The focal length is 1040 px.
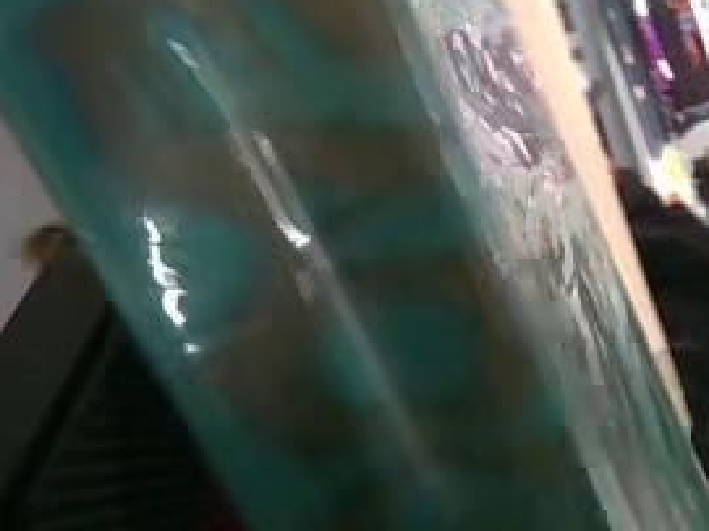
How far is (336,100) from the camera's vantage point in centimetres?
6.5

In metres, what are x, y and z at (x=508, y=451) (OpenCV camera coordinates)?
(0.011, 0.012, 0.071)

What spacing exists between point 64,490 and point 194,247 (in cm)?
1.7

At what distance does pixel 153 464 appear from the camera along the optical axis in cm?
7.7

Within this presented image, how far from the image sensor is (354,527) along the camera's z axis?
7.1cm

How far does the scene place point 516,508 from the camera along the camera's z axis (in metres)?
0.07

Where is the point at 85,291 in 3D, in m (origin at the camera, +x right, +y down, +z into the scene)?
(-0.018, 0.002, 0.076)

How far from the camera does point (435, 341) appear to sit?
6.9 cm

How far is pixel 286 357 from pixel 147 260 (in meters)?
0.01

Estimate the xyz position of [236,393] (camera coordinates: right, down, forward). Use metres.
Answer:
(-0.007, 0.008, 0.070)

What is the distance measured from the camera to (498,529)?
72mm

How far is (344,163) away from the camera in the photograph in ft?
0.22

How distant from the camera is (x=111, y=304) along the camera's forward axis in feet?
0.24

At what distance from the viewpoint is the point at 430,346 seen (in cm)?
6.9
